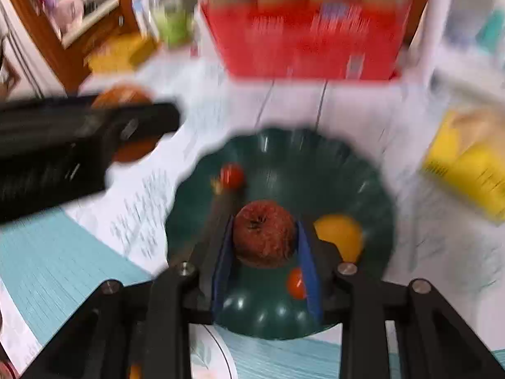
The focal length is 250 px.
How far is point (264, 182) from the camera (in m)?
0.290
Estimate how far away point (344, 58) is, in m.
0.331
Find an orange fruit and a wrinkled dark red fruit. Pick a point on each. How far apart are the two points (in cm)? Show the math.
Orange fruit: at (340, 237), depth ≈ 19.7 cm
Wrinkled dark red fruit: at (264, 243), depth ≈ 10.2 cm
Difference across the image ≈ 7.1 cm
Depth difference = 19.7 - 10.2 = 9.5 cm
Straight-line distance = sqrt(difference across the image^2 + depth difference^2) = sqrt(7.1^2 + 9.5^2) = 11.9 cm
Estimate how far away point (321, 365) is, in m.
0.172
